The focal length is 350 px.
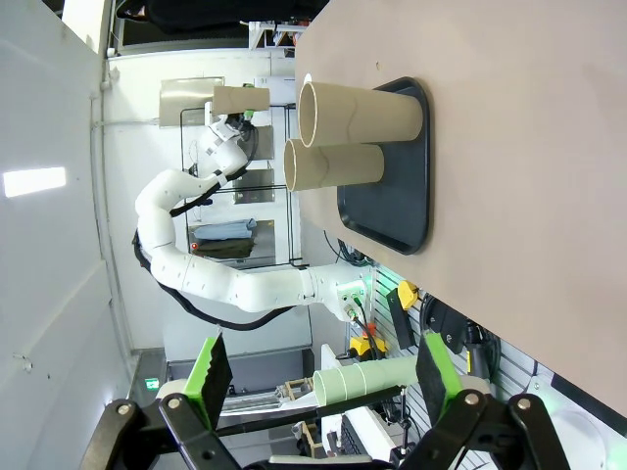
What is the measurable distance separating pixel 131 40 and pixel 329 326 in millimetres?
4479

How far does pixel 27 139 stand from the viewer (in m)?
2.210

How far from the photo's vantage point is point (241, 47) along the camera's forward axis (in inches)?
157.97

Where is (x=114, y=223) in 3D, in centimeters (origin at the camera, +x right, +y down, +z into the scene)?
(-254.9, -24.5, 402.5)

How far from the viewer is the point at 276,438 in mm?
3167

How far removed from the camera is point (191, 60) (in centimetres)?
388.6

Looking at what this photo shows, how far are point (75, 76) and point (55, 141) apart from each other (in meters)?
0.883

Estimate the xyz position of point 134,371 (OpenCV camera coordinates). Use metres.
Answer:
(-2.500, 1.782, 4.282)

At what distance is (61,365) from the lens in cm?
250.9

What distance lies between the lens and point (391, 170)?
563 millimetres

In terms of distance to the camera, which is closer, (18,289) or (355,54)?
(355,54)

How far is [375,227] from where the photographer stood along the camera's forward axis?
63.8 cm

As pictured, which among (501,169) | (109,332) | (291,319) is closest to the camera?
(501,169)

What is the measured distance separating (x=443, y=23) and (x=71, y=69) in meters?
4.014

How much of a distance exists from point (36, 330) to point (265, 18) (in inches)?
120.84

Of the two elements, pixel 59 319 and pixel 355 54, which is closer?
pixel 355 54

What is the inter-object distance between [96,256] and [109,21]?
309.8 cm

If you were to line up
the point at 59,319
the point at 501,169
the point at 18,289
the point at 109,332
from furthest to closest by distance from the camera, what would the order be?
the point at 109,332
the point at 59,319
the point at 18,289
the point at 501,169

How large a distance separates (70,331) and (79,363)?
0.382 metres

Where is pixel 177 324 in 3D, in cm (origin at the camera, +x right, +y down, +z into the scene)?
(-180.6, 107.3, 437.3)

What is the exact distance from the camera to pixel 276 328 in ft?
15.319

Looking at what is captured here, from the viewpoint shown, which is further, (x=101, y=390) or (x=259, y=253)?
(x=259, y=253)

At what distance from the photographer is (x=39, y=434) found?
6.183 feet
